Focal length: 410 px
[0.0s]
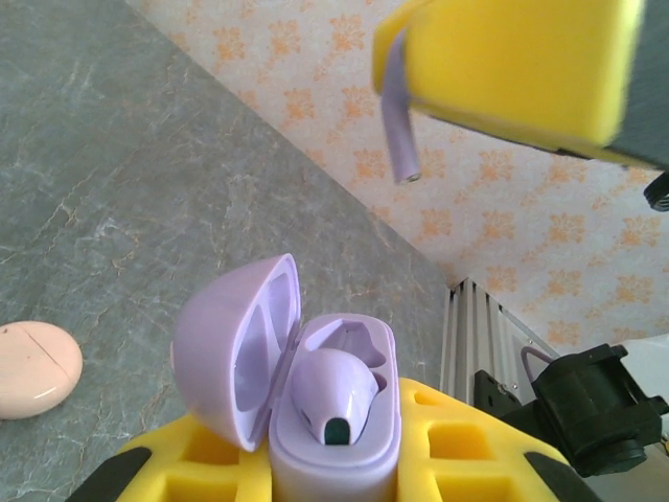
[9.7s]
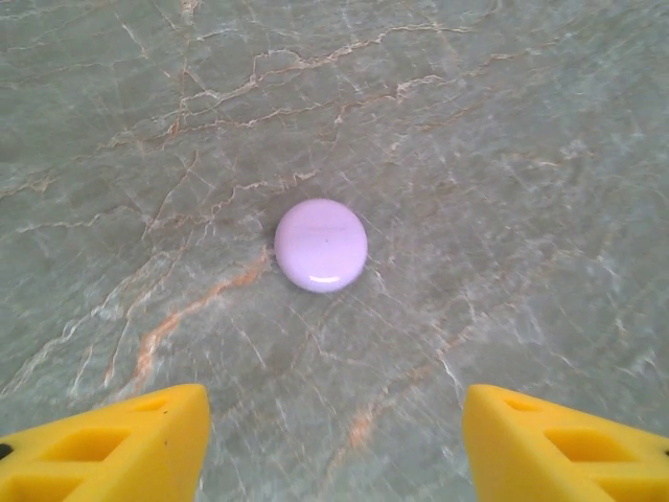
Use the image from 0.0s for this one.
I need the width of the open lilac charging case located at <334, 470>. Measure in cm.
Roughly 4.0 cm.

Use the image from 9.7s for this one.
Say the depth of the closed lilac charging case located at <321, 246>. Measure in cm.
Roughly 21.0 cm from the viewpoint.

